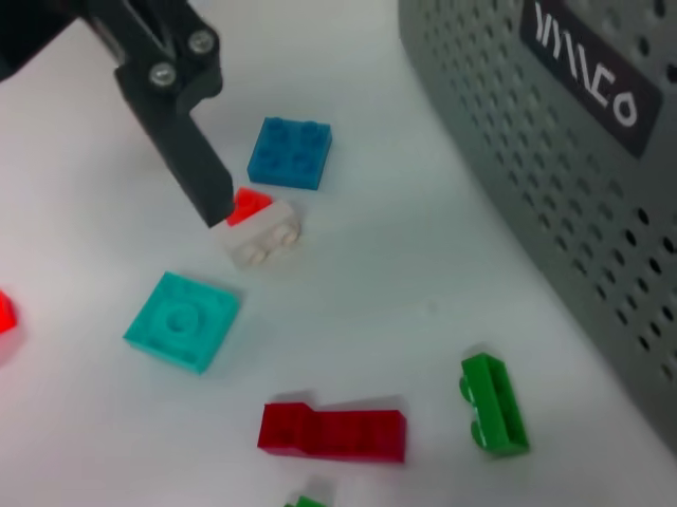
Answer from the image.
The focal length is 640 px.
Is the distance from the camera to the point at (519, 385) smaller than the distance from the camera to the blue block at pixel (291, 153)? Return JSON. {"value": true}
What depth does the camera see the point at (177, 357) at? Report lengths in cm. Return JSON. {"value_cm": 23.9}
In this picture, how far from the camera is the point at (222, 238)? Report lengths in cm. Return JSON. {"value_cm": 26.1}
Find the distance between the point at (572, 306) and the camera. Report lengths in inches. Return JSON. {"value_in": 9.0}
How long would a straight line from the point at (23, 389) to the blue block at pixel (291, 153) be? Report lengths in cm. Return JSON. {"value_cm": 14.3}
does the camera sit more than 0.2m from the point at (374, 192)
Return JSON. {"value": true}
